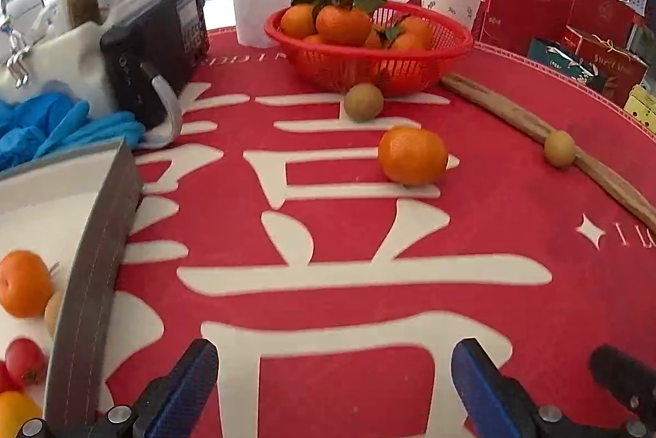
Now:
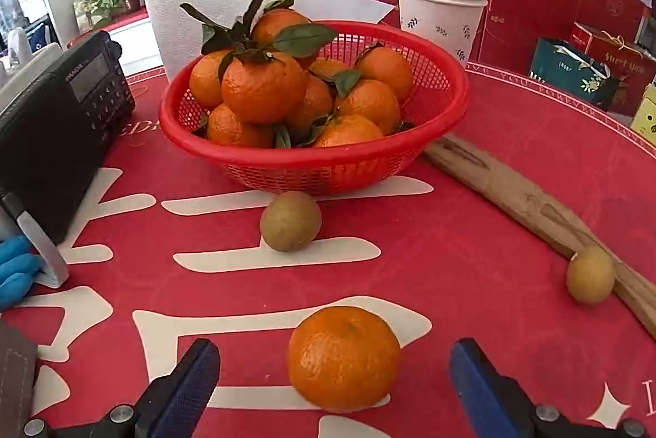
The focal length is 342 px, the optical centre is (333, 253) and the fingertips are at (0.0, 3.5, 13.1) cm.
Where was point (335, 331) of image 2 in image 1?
[411, 130]
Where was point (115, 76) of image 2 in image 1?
[201, 20]
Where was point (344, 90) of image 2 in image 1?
[391, 37]
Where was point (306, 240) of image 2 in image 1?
[373, 114]
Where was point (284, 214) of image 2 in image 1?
[359, 93]
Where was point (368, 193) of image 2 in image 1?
[409, 100]
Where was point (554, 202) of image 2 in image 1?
[532, 114]
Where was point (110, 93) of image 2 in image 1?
[198, 31]
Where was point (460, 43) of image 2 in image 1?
[465, 20]
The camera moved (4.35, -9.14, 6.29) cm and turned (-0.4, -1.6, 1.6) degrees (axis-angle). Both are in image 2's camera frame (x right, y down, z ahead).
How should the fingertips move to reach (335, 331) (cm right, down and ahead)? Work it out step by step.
Match in image 1: (411, 130)
Lens distortion: too large to triangulate
Estimated depth ≈ 10.3 cm
Right of the camera = (x − centre x) × depth ÷ focal length = (335 − 333) × 10.3 ÷ 342 = 0.1 cm
Down from the camera = (y − centre y) × depth ÷ focal length = (331 − 253) × 10.3 ÷ 342 = 2.3 cm
From the fingertips = (right, down, depth) − fingertips = (0.1, 2.3, 10.3) − (0.0, 3.5, 13.1) = (0.1, -1.2, -2.8) cm
If I closed now, would that point be between the fingertips? maybe
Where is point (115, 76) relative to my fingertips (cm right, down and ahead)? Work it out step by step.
Match in image 1: (201, 20)
Lens distortion: too large to triangulate
Estimated depth ≈ 20.9 cm
Right of the camera ≈ -17.7 cm
Down from the camera ≈ -14.4 cm
From the fingertips = (right, down, depth) − fingertips = (-17.7, -14.4, 20.9) − (0.0, 3.5, 13.1) = (-17.7, -17.9, 7.8) cm
If I closed now, would that point be between the fingertips? no
